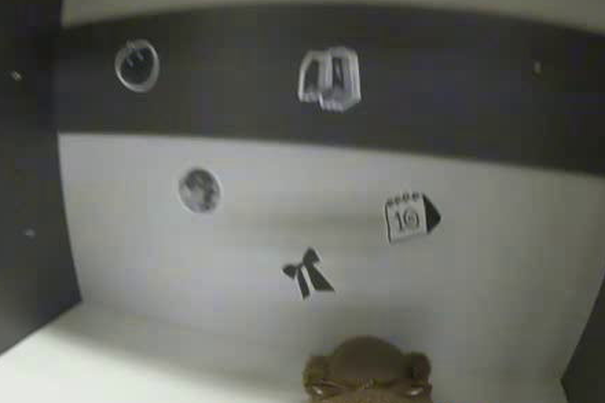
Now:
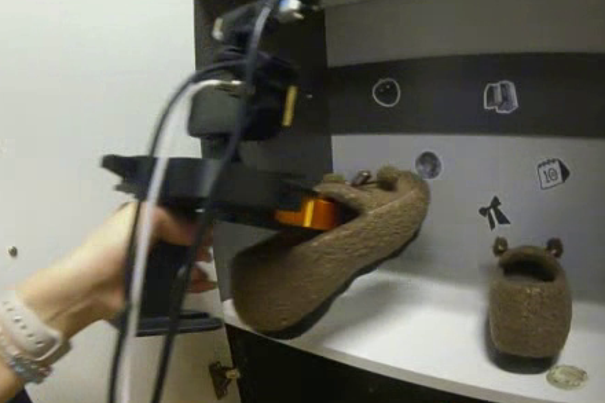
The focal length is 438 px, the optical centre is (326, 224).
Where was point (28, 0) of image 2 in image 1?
out of view
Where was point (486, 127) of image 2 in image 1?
[301, 131]
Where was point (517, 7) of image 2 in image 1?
out of view
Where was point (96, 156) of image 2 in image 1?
out of view
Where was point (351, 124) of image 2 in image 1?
[82, 120]
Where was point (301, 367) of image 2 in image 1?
out of view
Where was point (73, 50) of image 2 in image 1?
out of view
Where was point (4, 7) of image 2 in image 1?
out of view
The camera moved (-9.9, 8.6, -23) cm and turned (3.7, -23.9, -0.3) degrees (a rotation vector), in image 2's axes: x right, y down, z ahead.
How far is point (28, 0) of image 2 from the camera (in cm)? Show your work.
Match in image 1: out of view, so can't triangulate
Depth: about 27.3 cm
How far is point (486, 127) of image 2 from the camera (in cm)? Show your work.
Match in image 1: (301, 131)
Lens distortion: too large to triangulate
Depth: about 53.4 cm
